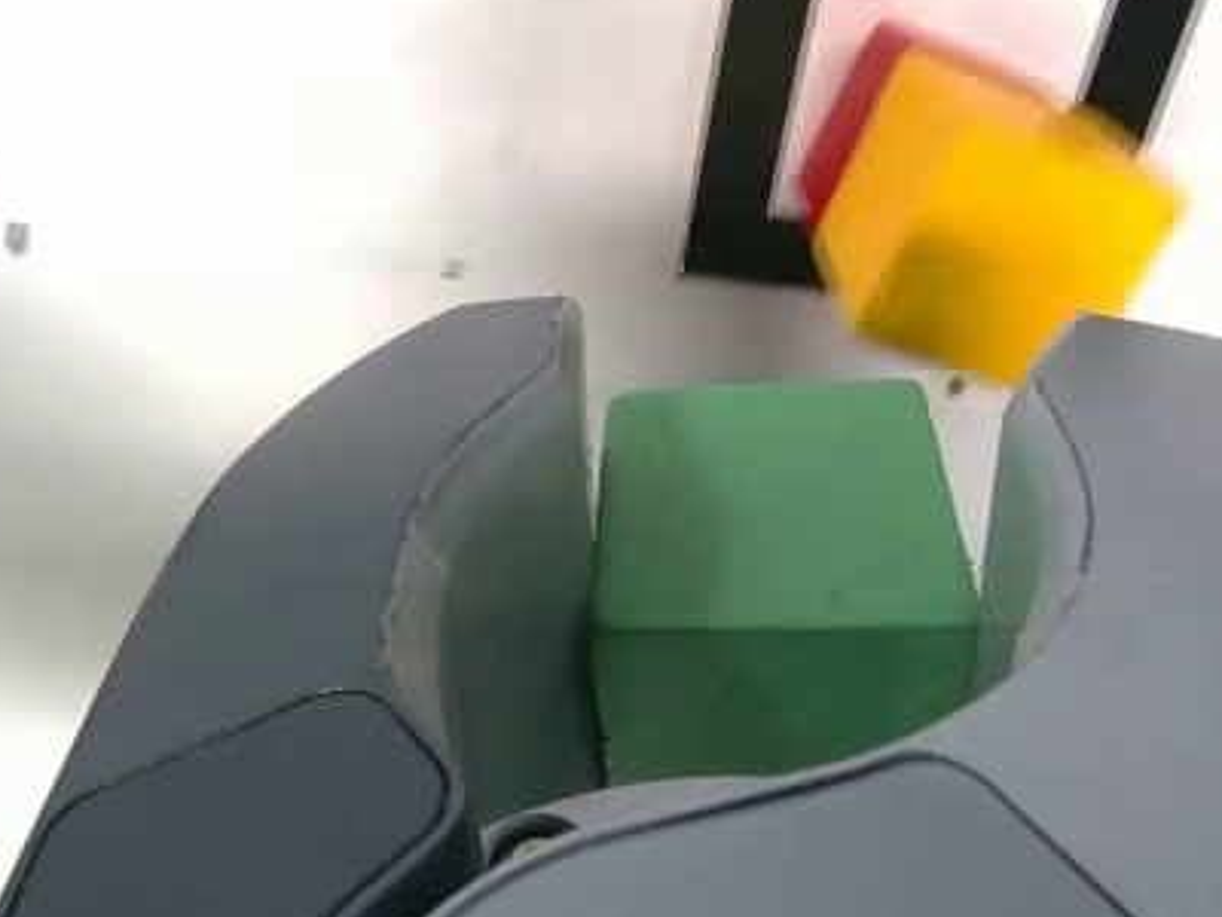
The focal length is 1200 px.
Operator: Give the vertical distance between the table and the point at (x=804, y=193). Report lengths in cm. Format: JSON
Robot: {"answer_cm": 0.0}
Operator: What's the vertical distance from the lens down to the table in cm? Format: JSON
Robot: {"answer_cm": 25.5}
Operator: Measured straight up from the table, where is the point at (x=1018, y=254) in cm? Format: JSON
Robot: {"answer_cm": 8.9}
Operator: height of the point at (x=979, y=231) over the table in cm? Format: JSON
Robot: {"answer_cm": 8.8}
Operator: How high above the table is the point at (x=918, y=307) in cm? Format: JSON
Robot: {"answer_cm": 8.8}
